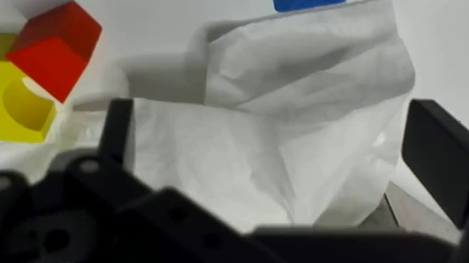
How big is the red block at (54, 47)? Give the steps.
Actual size ≈ 4.8 cm
Edges: (33, 80), (81, 8)
Size in pixels = sqrt((81 - 33)^2 + (80 - 8)^2) = 87 px
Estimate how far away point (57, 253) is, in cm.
11.6
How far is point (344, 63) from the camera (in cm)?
27.4
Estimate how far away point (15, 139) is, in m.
0.30
